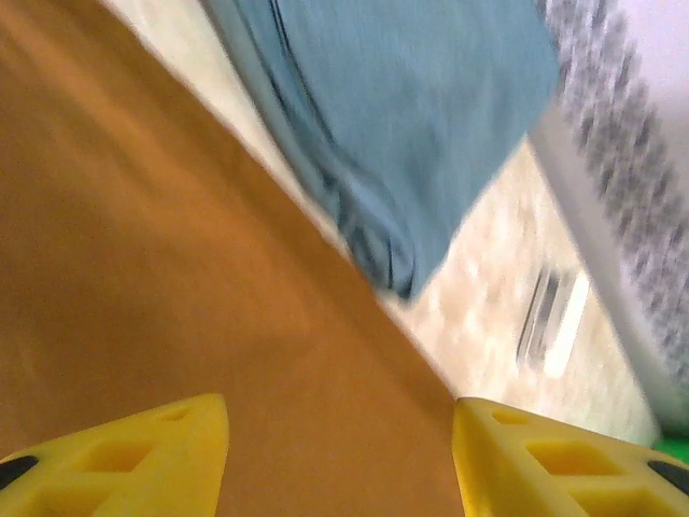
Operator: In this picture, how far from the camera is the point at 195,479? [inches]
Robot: approximately 3 inches
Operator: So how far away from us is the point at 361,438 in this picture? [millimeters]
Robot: approximately 275 millimeters
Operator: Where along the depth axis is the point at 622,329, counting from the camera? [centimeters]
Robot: approximately 54 centimeters
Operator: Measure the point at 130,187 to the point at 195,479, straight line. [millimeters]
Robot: approximately 177 millimeters
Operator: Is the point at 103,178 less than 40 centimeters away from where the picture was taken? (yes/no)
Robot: yes
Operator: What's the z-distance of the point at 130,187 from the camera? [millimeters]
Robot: approximately 214 millimeters
